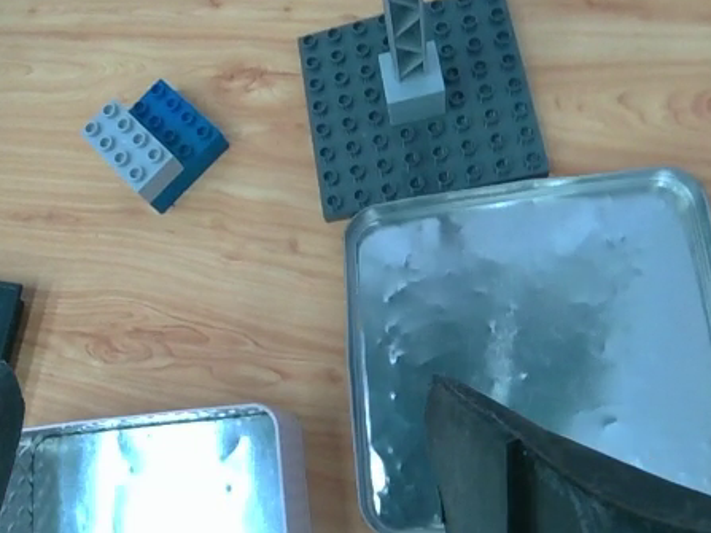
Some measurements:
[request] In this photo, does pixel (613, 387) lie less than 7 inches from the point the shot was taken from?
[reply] No.
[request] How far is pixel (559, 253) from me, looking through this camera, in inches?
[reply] Roughly 15.4 inches from the viewpoint.
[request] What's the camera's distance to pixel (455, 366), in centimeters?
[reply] It's about 37.9 centimeters away.
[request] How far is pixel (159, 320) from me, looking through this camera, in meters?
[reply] It's 0.413 meters away.
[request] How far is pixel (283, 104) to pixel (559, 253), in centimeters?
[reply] The distance is about 19.3 centimeters.
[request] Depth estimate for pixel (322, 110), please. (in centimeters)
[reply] Its depth is about 42.8 centimeters.
